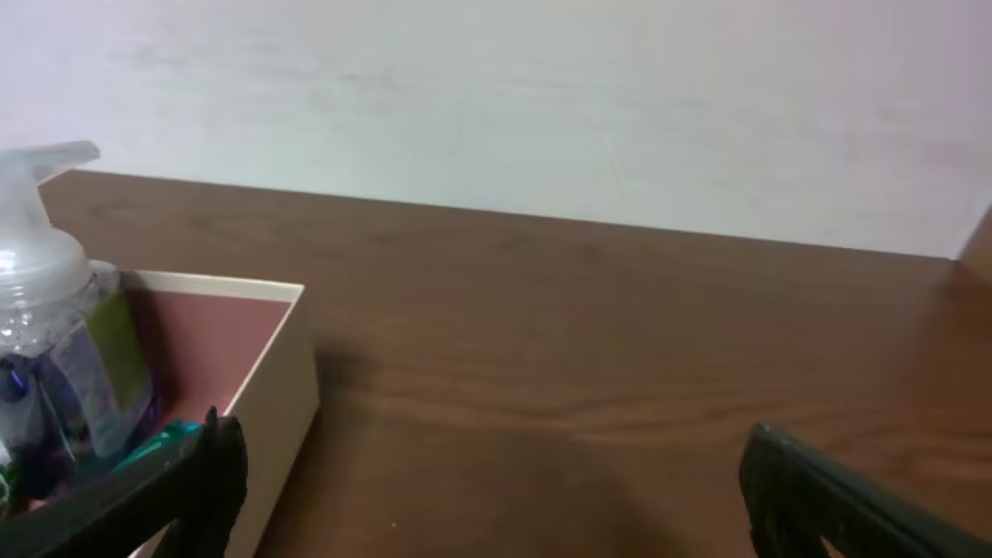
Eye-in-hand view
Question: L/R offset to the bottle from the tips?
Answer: 19.4 cm to the left

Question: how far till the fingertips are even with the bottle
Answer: 11.6 cm

